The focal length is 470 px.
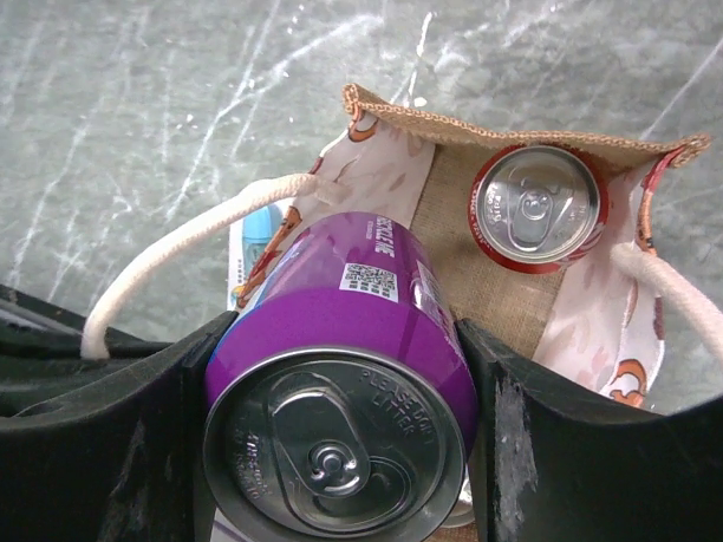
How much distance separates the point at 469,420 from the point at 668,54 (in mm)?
302

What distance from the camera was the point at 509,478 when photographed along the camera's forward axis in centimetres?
8.2

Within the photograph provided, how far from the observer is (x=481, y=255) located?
0.330m

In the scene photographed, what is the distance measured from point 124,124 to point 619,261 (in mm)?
427

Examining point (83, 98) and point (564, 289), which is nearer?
point (564, 289)

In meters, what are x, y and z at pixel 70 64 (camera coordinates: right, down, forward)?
(-0.282, -0.201, 0.448)

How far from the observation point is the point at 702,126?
282 mm

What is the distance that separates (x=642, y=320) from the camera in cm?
19.0

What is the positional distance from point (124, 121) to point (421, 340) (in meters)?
0.433

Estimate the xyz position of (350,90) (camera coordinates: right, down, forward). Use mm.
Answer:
(-5, -75, 193)

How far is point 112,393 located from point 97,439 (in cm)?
1.7

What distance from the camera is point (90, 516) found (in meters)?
0.069

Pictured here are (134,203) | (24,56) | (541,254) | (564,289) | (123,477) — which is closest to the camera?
(123,477)

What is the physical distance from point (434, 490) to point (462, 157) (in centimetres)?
27.0

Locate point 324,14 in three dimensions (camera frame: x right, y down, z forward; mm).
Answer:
(-29, -200, 359)

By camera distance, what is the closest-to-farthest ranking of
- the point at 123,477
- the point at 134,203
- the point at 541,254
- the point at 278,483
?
the point at 123,477, the point at 278,483, the point at 541,254, the point at 134,203

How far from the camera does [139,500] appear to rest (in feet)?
0.262

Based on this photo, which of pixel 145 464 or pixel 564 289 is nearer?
pixel 145 464

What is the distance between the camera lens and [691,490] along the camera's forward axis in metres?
0.040

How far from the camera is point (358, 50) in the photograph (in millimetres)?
352

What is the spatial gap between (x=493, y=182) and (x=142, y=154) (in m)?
0.342

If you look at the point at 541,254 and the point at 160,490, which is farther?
the point at 541,254

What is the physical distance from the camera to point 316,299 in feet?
0.340
